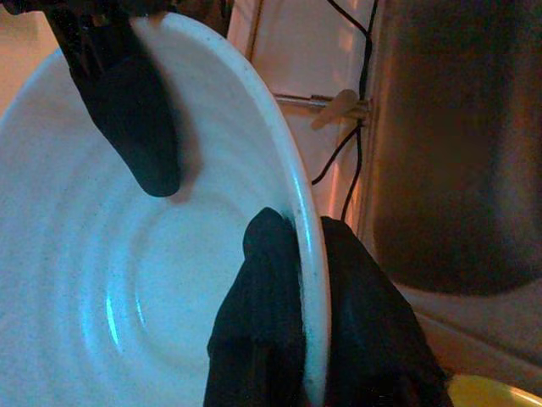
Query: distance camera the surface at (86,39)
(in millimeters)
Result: 108 mm
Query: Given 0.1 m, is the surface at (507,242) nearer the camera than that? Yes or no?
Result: No
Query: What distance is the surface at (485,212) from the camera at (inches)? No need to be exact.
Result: 15 in
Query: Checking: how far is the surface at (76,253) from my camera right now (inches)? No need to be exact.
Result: 6 in
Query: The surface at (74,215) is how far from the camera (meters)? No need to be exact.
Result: 0.16 m
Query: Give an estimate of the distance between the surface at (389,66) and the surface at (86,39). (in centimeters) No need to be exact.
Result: 42 cm
